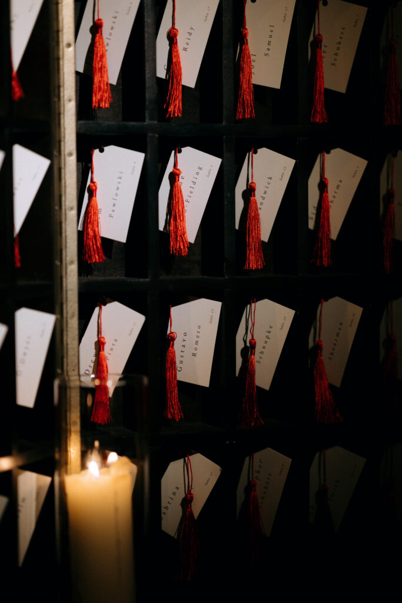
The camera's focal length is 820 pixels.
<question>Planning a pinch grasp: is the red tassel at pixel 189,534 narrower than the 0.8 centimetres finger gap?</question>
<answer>no</answer>
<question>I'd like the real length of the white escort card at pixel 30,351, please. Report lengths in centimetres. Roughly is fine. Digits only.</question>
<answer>8</answer>
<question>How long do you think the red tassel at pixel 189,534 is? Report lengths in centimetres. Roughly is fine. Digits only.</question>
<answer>14</answer>
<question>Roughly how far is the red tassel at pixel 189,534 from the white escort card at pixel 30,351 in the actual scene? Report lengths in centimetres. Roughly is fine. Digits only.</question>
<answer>33</answer>
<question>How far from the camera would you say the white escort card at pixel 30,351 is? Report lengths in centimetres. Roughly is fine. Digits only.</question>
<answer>70</answer>
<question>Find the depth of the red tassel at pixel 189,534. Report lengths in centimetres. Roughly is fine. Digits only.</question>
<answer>91</answer>
